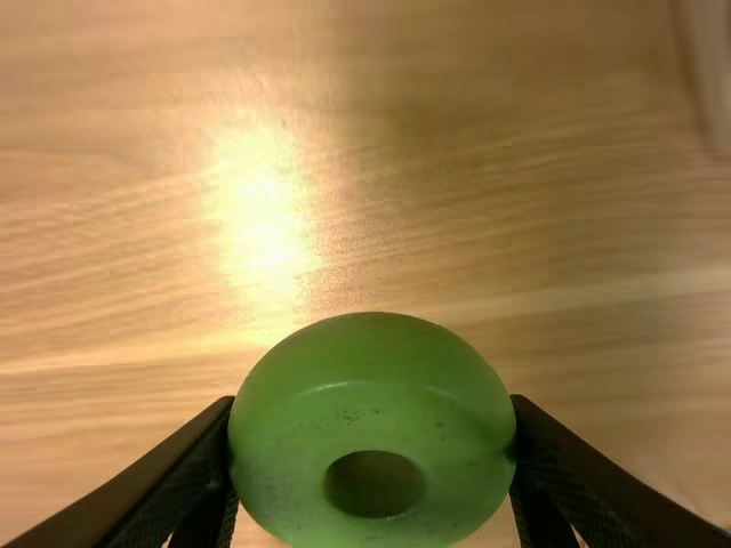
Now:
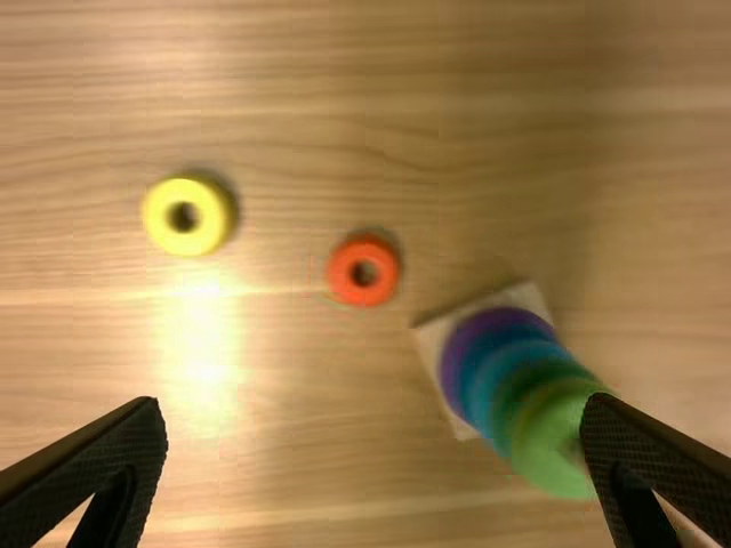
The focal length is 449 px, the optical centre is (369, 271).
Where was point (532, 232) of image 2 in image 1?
out of view
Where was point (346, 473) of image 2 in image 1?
[518, 243]
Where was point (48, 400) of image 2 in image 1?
[39, 155]
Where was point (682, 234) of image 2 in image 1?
out of view
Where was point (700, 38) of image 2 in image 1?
out of view
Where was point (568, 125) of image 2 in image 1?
out of view
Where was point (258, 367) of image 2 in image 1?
[365, 56]
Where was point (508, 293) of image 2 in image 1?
out of view
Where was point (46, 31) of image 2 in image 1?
out of view
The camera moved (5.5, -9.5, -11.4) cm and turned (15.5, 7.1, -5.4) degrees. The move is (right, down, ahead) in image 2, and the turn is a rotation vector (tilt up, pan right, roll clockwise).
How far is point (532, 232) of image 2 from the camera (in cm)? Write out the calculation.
In image 1: out of view, so can't triangulate
Estimated depth ≈ 28.9 cm
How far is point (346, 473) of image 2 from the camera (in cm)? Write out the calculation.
In image 1: (518, 243)
Lens distortion: small
Corrected for the turn = (518, 243) rotated by (-15.5, -7.1, 5.4) degrees = (457, 376)
Disparity in x = 457 - 346 = 111 px
Pixels from centre = 457 - 369 = 88 px
Depth = (focal length * move right - pixels from centre * move ahead) / disparity = (449 * 5.5 - 88 * (-11.4)) / 111 = (2469.5 - (-1003.2)) / 111 = 3472.7 / 111 = 31.3 cm
